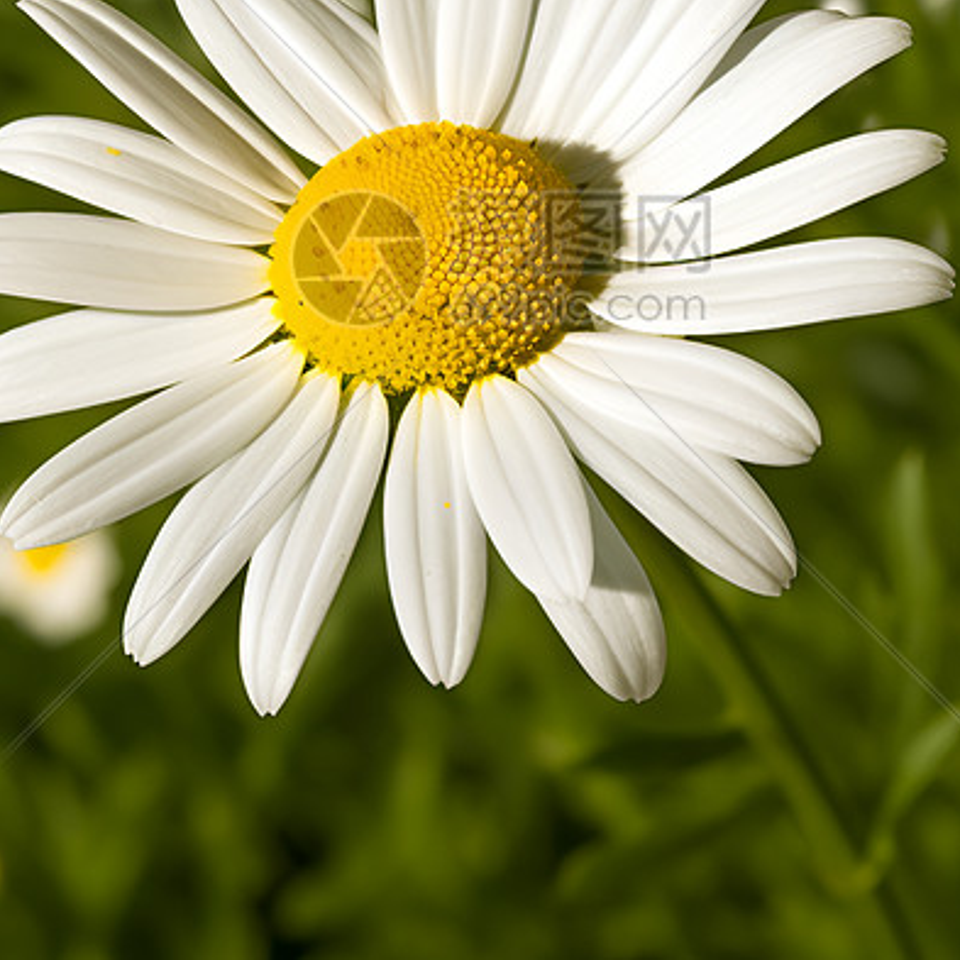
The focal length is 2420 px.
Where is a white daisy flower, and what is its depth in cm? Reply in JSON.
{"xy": [438, 267], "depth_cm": 12.6}
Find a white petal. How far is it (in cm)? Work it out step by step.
Pixel: (775, 287)
Edges: (589, 306), (951, 269)
Apparent size = sqrt((951 - 589)^2 + (306 - 269)^2) = 364 px
Actual size: about 1.8 cm
Depth = focal length * actual size / apparent size = 2420 * 1.8 / 364 = 12.0 cm
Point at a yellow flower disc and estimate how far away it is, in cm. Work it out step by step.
Pixel: (428, 257)
Edges: (274, 291), (580, 225)
Apparent size = sqrt((580 - 274)^2 + (291 - 225)^2) = 313 px
Actual size: about 1.6 cm
Depth = focal length * actual size / apparent size = 2420 * 1.6 / 313 = 12.4 cm
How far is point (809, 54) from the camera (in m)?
0.124
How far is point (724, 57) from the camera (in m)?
0.130
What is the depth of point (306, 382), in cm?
12.9
